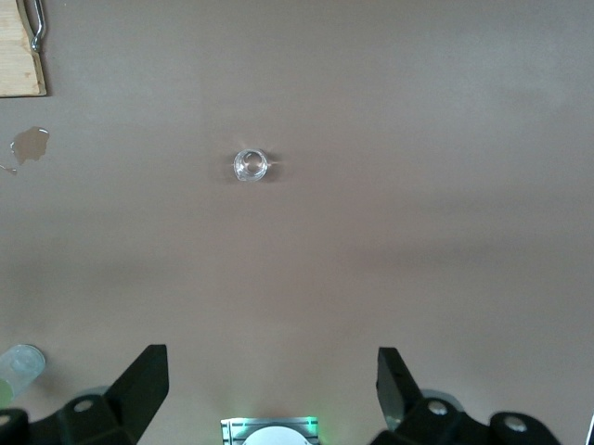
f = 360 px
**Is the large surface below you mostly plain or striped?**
Plain

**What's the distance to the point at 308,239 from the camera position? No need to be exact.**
630mm

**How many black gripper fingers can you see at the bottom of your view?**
Two

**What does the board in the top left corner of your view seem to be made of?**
It seems to be made of light-coloured wood.

